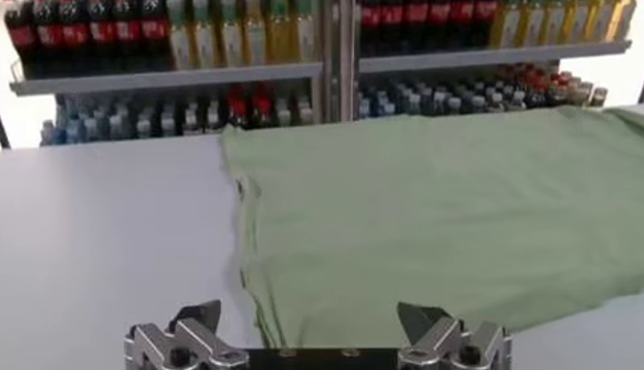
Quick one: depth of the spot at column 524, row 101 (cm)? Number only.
149.9
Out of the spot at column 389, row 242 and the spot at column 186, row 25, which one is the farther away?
spot at column 186, row 25
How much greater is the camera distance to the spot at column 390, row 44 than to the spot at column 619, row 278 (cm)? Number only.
100.6
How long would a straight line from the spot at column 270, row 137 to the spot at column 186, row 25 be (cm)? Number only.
78.0
